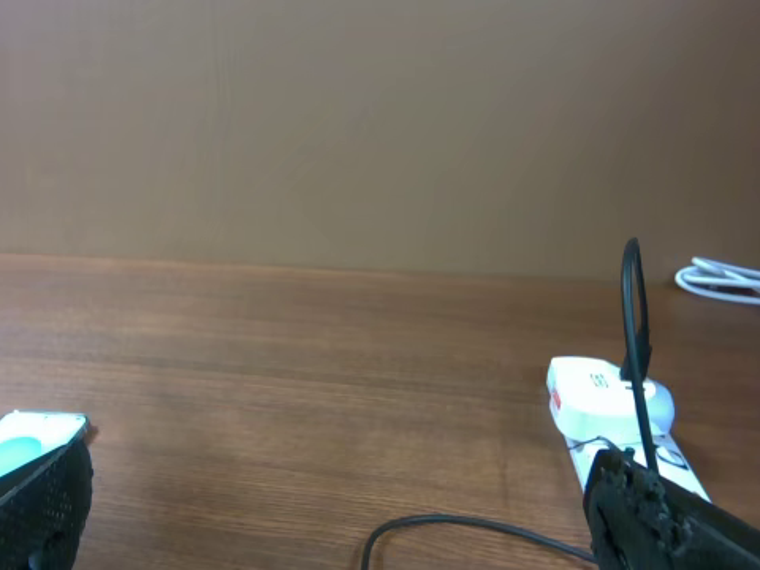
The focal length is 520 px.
How far to the left or right of where the gripper is pointing is the phone?
[A] right 9.0 in
[B] left 9.0 in
[B]
What's the remaining forward stroke to the phone?
[A] 14.2 in
[B] 8.5 in
[C] 5.1 in
[B]
